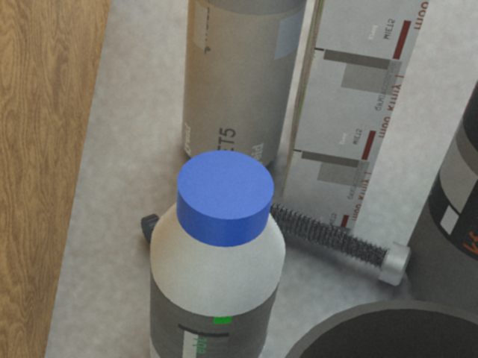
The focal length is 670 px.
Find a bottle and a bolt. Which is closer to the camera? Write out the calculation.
Bottle: pixel (215, 261), depth ≈ 20.9 cm
Bolt: pixel (343, 243), depth ≈ 30.6 cm
Comparison: 20.9 < 30.6
Closer to the camera: bottle
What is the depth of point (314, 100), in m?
0.279
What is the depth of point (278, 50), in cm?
29.6
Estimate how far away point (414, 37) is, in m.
0.252
